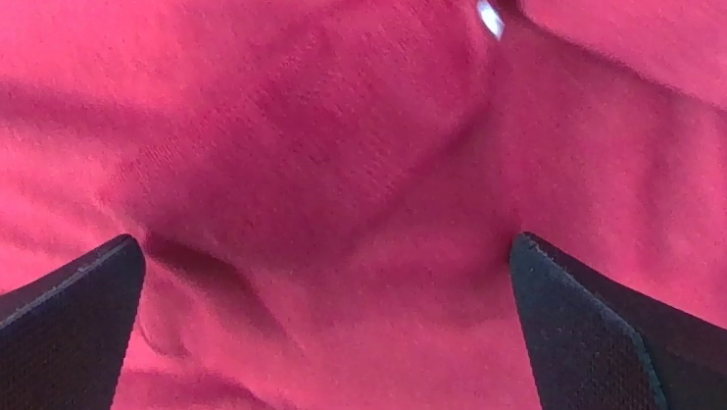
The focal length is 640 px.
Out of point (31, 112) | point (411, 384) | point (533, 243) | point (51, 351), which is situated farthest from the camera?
point (411, 384)

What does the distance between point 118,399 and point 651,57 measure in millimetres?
182

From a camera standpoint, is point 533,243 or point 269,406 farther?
point 269,406

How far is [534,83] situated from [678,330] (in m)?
0.073

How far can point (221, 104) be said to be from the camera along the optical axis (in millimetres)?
153

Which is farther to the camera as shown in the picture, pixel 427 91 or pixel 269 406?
pixel 269 406

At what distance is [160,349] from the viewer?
0.195 m

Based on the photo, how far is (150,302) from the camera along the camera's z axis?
0.185 metres

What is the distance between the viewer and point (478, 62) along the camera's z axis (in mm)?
142

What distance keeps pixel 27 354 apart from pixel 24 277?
10.2cm

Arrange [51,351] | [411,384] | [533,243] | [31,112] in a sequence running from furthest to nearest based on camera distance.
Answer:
[411,384], [31,112], [533,243], [51,351]

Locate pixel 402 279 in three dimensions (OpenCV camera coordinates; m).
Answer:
(0.010, 0.019, 0.171)

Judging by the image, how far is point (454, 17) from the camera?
13.9 cm

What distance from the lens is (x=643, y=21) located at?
0.458 feet

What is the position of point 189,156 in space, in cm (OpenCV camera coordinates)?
(-4.4, -1.2, 15.8)

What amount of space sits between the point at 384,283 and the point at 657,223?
0.070 meters

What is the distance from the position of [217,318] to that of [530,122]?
10.2 cm

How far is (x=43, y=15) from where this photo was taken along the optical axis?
15.1 cm

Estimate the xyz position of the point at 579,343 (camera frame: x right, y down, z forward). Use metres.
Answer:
(0.036, 0.023, 0.109)

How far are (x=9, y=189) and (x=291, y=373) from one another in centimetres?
9.5

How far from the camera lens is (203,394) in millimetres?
203

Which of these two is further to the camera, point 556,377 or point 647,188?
point 647,188

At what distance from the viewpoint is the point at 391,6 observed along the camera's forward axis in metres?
0.140
